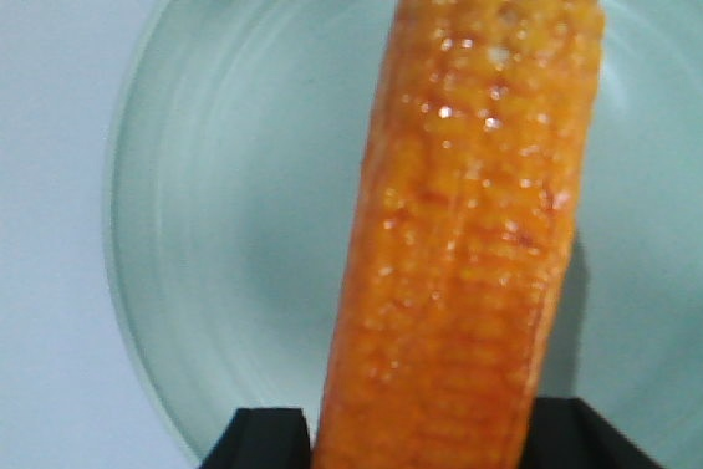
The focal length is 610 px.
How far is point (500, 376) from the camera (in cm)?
9.3
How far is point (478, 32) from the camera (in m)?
0.088
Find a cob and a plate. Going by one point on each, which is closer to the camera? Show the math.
Cob: pixel (463, 233), depth ≈ 9.0 cm
Plate: pixel (239, 143), depth ≈ 18.6 cm
Compare the depths: 9.0 < 18.6
Closer to the camera: cob
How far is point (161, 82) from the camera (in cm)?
17.8
